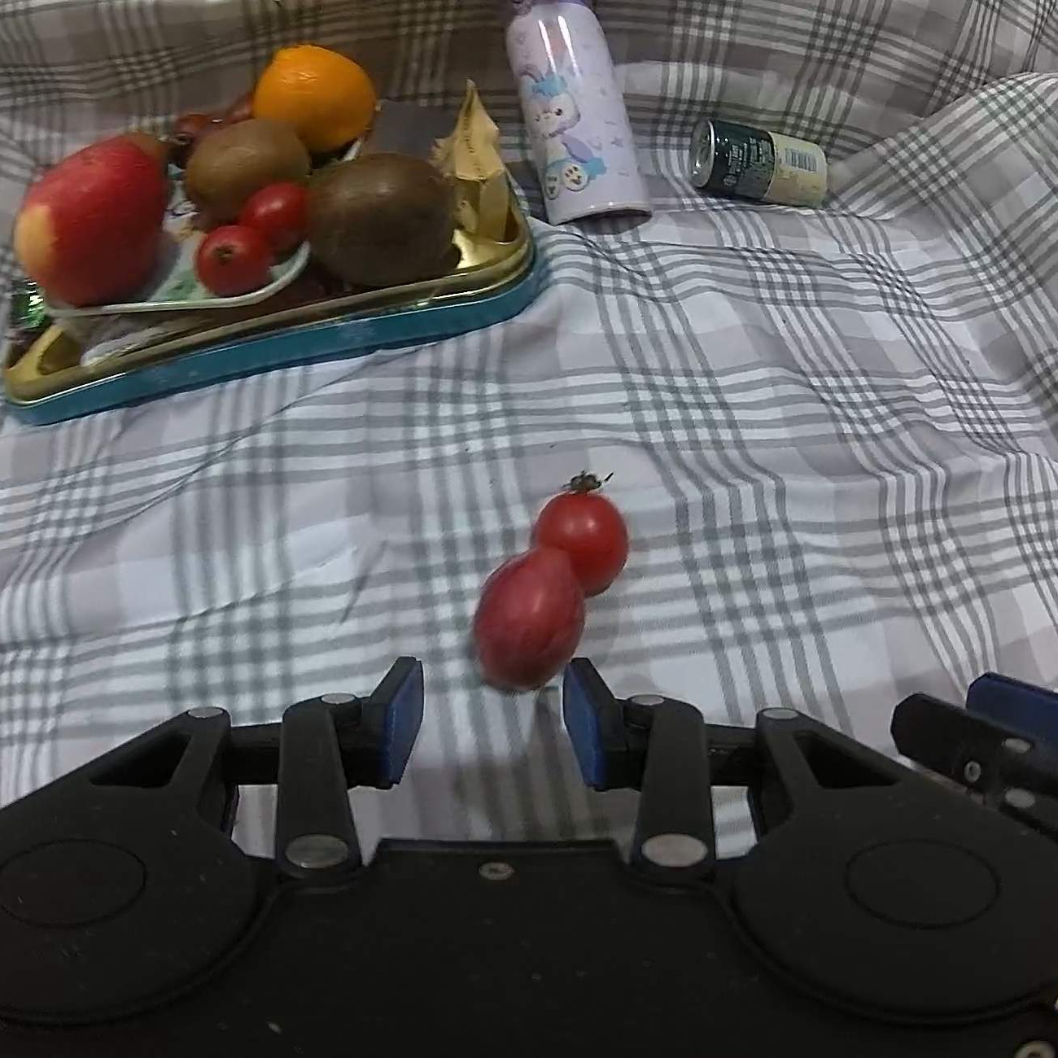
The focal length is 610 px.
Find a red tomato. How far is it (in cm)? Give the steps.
Location: (581, 523)
Edges: (553, 498), (622, 567)
Apparent span = sqrt((622 - 553)^2 + (567 - 498)^2) = 98 px
Real span: about 3.4 cm
Distance = focal length * real span / apparent span = 610 * 3.4 / 98 = 21.2 cm
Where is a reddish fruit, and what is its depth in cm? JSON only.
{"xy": [526, 630], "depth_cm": 18.2}
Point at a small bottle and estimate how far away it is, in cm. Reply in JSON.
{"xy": [572, 101], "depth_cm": 29.2}
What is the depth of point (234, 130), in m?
0.233
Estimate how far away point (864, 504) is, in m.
0.231
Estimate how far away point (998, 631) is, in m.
0.205
